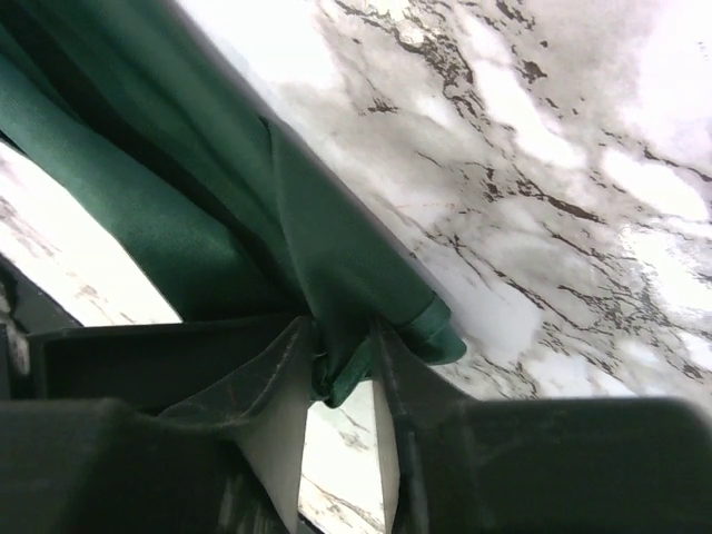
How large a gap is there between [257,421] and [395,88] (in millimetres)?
80

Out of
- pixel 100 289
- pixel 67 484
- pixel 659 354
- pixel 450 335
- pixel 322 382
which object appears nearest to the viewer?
pixel 67 484

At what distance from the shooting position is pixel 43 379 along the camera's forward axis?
0.107 metres

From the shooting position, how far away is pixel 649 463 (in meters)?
0.031

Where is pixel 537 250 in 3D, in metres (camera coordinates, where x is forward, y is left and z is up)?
(0.112, -0.046, 0.005)

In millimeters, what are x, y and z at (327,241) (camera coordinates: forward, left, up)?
(134, 10, 8)

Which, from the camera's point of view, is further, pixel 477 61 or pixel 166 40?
pixel 166 40

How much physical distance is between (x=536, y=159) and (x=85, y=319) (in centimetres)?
31.7

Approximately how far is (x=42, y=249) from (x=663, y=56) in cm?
31.5

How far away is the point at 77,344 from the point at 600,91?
0.454ft

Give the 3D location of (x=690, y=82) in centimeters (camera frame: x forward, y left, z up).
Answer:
(7.8, -6.0, 3.4)

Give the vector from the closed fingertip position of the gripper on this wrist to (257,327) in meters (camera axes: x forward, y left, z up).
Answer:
(0.006, 0.030, -0.001)

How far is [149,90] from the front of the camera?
13.6cm

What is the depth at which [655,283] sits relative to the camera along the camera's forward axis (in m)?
0.102

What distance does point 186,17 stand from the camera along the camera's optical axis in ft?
0.396

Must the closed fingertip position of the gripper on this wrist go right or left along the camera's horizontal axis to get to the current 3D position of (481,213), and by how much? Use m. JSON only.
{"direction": "right", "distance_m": 0.038}

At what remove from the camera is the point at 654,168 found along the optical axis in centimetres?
8.9

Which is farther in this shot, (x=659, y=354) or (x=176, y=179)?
(x=176, y=179)

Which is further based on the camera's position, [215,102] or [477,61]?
[215,102]

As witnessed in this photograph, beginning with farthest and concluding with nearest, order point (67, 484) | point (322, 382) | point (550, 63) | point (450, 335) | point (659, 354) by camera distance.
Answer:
point (322, 382)
point (450, 335)
point (659, 354)
point (550, 63)
point (67, 484)

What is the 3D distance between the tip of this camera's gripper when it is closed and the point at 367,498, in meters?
0.153

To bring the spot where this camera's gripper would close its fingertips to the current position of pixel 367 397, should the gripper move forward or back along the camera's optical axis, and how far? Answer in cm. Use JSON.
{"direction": "forward", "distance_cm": 4.0}

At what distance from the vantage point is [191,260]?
0.144 metres

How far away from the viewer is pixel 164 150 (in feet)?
0.479

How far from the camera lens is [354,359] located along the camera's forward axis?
158 millimetres

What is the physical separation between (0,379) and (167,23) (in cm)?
10.0

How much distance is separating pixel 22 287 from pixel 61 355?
281mm
